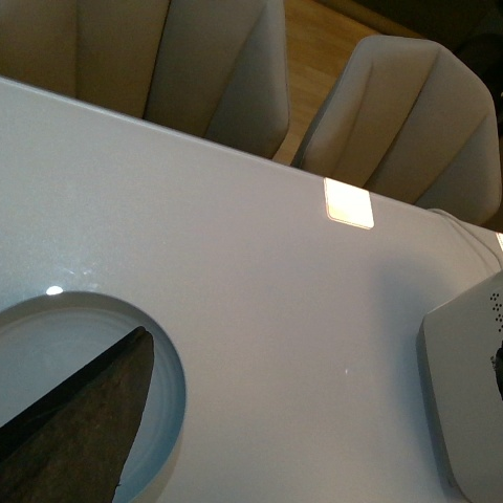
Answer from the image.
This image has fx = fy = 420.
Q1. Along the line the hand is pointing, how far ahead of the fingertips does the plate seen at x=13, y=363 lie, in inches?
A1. 7.7 in along the approach axis.

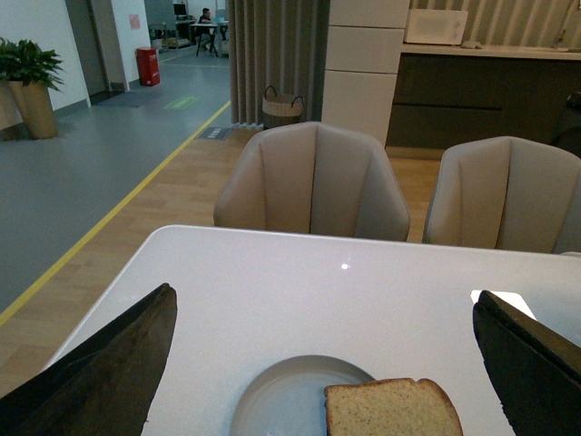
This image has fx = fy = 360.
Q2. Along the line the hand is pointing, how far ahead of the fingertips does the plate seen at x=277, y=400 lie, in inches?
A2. 7.9 in along the approach axis.

